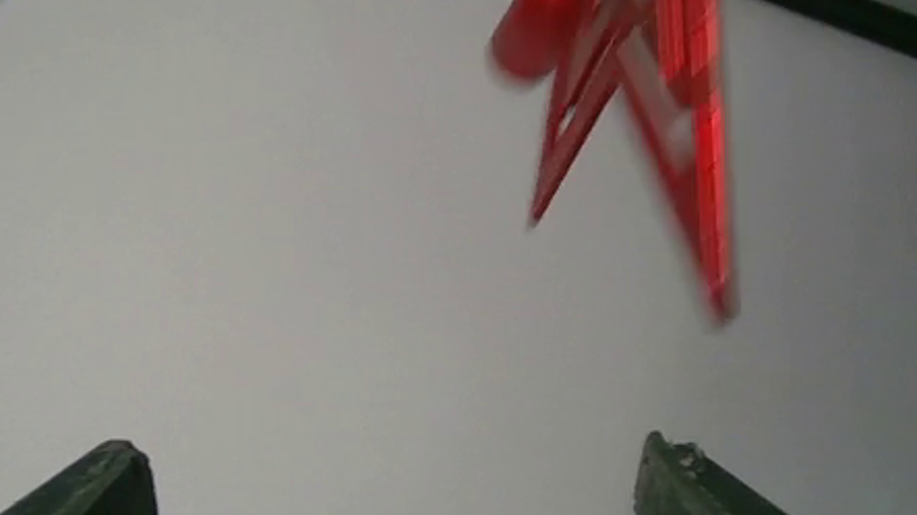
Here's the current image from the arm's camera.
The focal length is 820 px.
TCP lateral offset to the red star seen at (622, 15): Right by 2.3 cm.
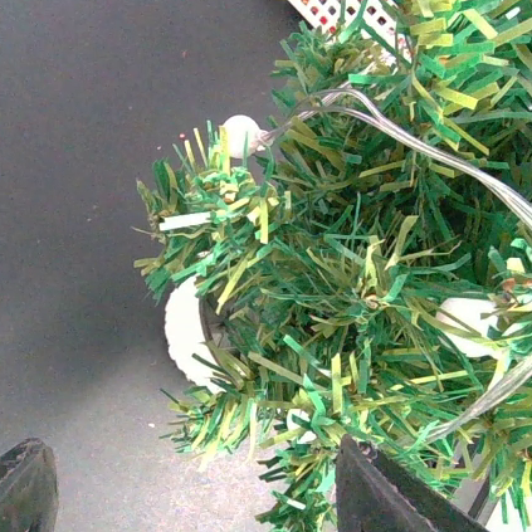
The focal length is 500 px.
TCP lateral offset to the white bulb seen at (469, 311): Right by 5.0 cm.
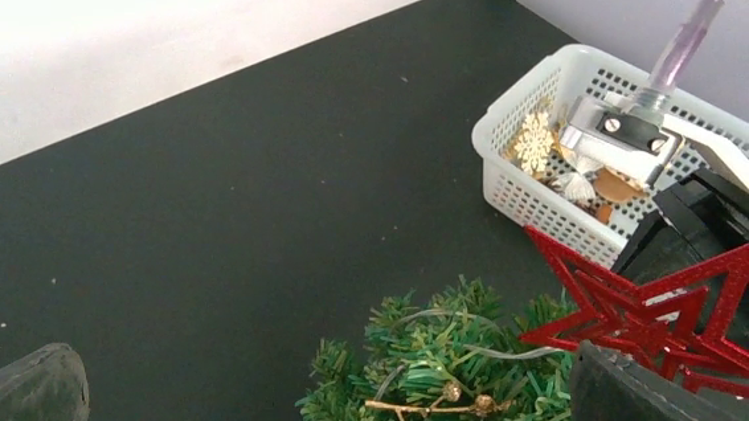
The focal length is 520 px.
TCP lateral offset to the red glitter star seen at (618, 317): Right by 8.8 cm.
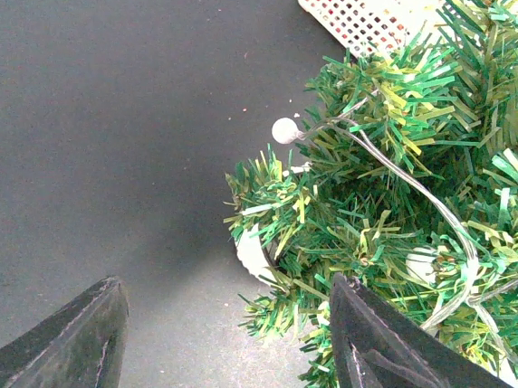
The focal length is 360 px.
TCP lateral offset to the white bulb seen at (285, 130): Right by 3.1 cm.
